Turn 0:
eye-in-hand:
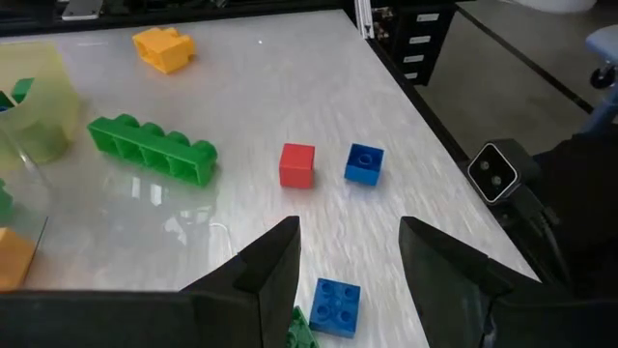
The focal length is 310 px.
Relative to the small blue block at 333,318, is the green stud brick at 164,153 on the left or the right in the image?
left
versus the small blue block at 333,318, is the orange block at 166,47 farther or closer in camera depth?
farther
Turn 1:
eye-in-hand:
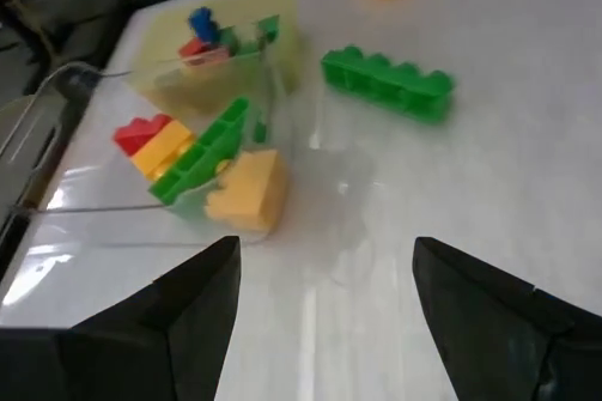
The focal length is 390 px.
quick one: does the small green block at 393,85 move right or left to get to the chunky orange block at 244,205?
left
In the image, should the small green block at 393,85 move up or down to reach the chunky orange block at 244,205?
down
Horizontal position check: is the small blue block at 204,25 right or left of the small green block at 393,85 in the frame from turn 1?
left
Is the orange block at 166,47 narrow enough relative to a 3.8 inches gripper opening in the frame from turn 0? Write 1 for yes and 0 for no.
1
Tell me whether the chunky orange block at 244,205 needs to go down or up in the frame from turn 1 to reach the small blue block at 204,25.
up
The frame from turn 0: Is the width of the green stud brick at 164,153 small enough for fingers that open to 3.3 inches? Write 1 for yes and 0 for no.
1
